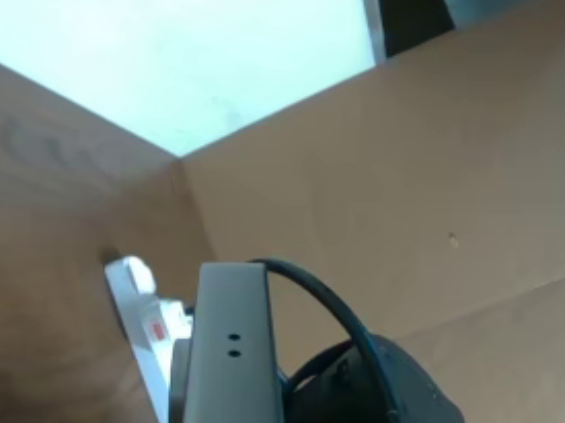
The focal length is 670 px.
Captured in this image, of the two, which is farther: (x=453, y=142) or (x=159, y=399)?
(x=453, y=142)

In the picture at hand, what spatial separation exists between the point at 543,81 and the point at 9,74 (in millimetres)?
764

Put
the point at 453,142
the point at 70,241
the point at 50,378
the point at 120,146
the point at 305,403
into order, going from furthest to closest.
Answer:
the point at 453,142, the point at 120,146, the point at 70,241, the point at 50,378, the point at 305,403

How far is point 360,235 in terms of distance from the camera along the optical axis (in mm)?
1067

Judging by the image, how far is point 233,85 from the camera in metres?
0.97

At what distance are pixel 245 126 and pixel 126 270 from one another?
51.5 centimetres

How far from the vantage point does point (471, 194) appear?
1.04 meters

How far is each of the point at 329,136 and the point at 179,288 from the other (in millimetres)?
375

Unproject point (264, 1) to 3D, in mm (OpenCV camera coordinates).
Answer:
(-22, -236, 778)

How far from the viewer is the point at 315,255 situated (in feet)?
3.53

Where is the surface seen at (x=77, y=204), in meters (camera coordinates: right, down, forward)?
(-0.216, -0.007, 0.693)

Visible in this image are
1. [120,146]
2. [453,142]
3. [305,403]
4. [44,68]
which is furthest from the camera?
[453,142]

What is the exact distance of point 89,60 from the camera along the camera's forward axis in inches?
28.70

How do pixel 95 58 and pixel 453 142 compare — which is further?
pixel 453 142

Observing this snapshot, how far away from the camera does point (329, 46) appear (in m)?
0.98

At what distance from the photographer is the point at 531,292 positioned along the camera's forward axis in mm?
996

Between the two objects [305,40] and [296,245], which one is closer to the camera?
[305,40]

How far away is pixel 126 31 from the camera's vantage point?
70.9cm

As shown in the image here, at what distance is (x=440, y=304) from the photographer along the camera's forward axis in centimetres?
101.9

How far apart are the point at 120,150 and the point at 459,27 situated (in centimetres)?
57.0

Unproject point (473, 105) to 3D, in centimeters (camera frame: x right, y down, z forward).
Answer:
(29.1, -16.0, 106.2)

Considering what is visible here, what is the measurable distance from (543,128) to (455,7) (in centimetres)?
23.5

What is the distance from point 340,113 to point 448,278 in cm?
31.7
